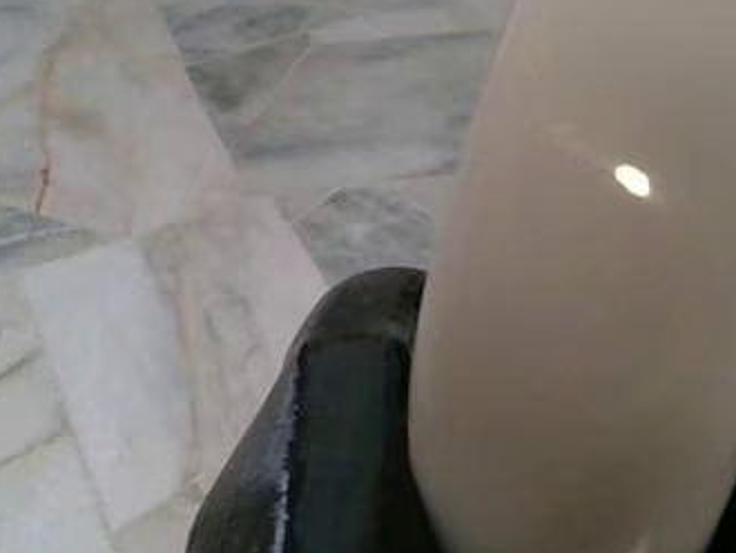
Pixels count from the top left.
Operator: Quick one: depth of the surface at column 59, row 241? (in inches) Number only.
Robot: 42.3
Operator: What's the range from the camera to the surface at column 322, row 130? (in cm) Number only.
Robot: 119.1
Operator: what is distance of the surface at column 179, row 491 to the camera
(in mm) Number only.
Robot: 859
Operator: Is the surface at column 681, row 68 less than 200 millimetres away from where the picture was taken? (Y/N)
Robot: Y.
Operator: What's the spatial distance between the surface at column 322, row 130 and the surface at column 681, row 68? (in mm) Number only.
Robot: 1120
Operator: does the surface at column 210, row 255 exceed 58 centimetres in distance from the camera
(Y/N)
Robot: Y.
